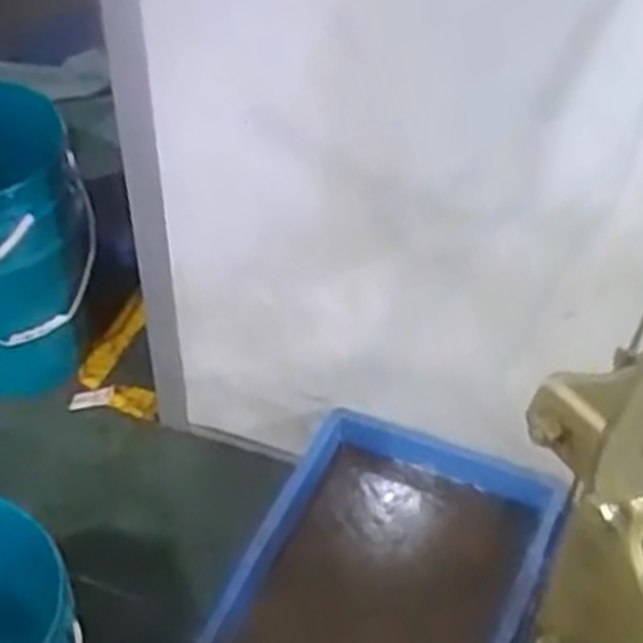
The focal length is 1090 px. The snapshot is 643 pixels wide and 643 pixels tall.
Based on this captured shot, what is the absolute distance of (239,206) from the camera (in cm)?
161.6

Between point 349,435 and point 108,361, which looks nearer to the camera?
point 349,435

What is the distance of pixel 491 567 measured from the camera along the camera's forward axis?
5.549 ft

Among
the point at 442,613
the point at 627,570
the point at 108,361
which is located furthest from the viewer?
the point at 108,361

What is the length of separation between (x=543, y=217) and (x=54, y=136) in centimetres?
73.3

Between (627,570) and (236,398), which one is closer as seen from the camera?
(627,570)

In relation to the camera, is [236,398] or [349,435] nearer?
[349,435]

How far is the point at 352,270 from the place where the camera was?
60.66 inches

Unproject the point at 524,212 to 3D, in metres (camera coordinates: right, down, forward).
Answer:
(0.245, -0.128, 1.373)

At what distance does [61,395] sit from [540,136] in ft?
2.97

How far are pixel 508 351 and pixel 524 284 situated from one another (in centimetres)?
10.8

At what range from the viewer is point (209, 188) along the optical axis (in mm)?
1635

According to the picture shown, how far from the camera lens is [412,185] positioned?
144.1 centimetres

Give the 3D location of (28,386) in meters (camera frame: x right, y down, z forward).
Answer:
(-0.474, 0.104, 1.745)

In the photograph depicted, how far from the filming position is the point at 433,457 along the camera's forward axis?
157.8cm

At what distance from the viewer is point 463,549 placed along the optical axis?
5.618 feet

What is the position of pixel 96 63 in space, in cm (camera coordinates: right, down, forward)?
(-44.3, -50.1, 220.3)

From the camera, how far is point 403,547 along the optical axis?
1759mm

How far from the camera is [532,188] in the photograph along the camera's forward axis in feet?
4.45

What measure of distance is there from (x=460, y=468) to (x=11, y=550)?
2.119 ft

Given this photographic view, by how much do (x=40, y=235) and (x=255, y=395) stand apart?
405 mm

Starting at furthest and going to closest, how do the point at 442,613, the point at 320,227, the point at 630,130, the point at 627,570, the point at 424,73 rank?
1. the point at 442,613
2. the point at 320,227
3. the point at 424,73
4. the point at 630,130
5. the point at 627,570

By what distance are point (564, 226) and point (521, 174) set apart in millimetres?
80
